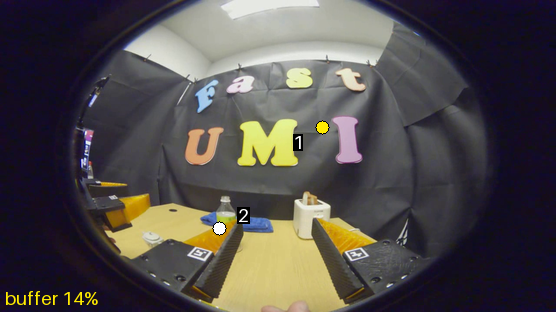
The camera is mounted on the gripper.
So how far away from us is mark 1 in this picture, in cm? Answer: approx. 75.8 centimetres
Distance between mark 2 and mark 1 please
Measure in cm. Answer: approx. 77.1 centimetres
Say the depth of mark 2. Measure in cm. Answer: approx. 11.0 centimetres
